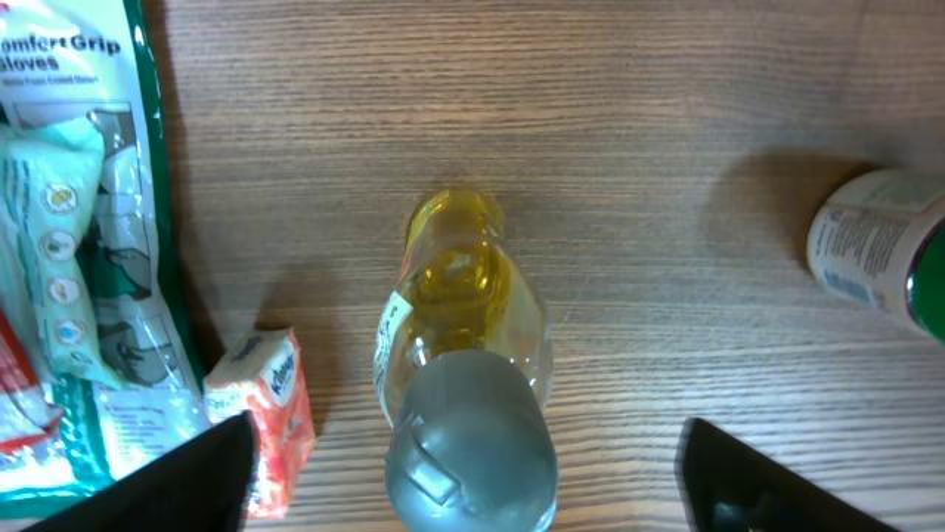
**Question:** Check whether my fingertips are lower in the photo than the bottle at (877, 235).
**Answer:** yes

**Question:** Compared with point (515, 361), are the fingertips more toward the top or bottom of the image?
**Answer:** bottom

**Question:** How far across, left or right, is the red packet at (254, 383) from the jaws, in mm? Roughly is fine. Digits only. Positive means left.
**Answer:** +89

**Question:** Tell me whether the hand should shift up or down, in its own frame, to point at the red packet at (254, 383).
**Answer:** down

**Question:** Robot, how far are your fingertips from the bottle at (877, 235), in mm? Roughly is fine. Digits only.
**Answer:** 211

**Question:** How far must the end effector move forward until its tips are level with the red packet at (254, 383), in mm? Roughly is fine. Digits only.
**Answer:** 87

